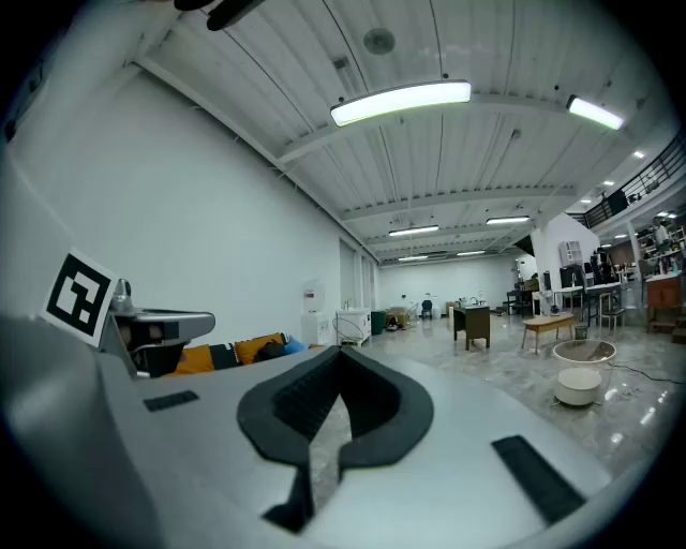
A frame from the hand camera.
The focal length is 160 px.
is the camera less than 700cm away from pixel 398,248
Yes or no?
yes

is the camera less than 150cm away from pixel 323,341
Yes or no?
no

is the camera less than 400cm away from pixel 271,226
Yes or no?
yes

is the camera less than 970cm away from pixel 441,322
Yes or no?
yes

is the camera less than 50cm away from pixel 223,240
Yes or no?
no

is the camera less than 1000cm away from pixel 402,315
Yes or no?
yes

